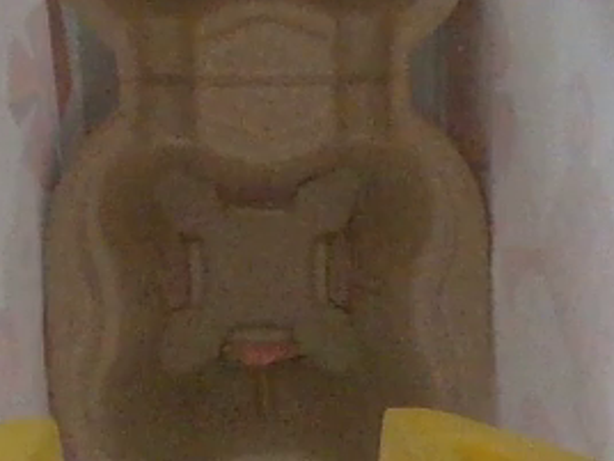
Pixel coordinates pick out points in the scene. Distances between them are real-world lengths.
direct distance pixel [466, 274]–pixel [209, 287]:
7 cm.
depth to pixel [209, 287]:
25 cm.
pixel [379, 95] camera range:
21 cm.
range to pixel [303, 251]:
25 cm.
